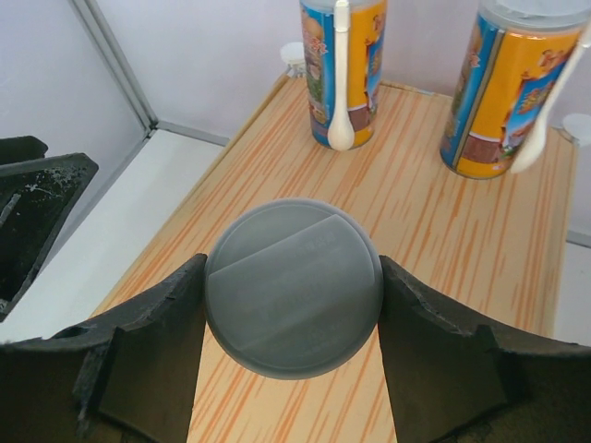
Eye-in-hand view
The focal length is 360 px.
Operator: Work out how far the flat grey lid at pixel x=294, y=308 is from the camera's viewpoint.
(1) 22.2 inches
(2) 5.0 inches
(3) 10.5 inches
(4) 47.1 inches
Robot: (2) 5.0 inches
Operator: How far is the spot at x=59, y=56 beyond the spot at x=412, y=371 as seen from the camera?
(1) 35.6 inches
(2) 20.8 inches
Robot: (2) 20.8 inches
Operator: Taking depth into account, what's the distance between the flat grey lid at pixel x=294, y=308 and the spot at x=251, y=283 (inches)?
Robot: 0.7 inches.
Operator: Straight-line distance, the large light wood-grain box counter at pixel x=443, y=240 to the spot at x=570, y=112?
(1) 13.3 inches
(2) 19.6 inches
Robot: (1) 13.3 inches
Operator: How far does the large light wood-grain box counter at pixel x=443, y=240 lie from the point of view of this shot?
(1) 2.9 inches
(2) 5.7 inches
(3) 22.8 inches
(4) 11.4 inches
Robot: (4) 11.4 inches
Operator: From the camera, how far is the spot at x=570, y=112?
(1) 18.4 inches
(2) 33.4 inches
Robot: (1) 18.4 inches
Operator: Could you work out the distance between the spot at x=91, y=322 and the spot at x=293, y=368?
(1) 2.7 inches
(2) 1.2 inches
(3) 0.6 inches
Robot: (1) 2.7 inches
